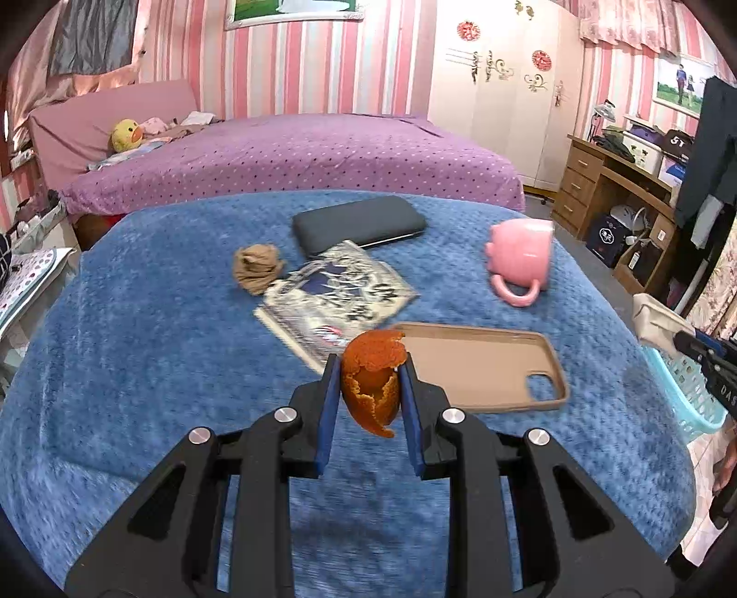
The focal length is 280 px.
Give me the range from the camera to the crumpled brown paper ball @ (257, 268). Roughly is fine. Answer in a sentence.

The camera is separated from the crumpled brown paper ball @ (257, 268) by 9 in.

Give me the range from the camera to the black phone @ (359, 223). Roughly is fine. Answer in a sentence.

The camera is separated from the black phone @ (359, 223) by 13 in.

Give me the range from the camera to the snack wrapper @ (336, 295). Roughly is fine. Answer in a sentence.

The camera is separated from the snack wrapper @ (336, 295) by 9 in.

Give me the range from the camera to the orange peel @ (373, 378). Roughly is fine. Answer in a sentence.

The camera is separated from the orange peel @ (373, 378) by 4 in.

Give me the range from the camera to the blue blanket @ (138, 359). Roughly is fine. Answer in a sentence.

The camera is separated from the blue blanket @ (138, 359) by 7 in.

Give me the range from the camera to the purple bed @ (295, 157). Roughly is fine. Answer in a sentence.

The camera is separated from the purple bed @ (295, 157) by 33 in.

